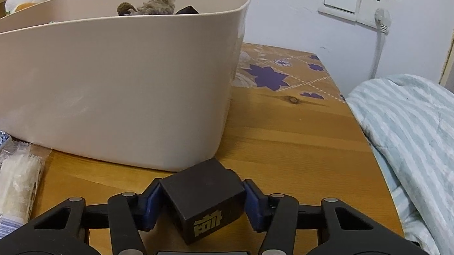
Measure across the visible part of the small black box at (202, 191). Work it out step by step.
Physical size ~ 3.7 cm
Edges: (190, 167), (220, 228)
Apparent size = sqrt((220 - 190)**2 + (228 - 167)**2) = 68 px
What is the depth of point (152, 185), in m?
0.122
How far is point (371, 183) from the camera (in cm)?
17.7
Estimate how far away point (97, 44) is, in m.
0.110
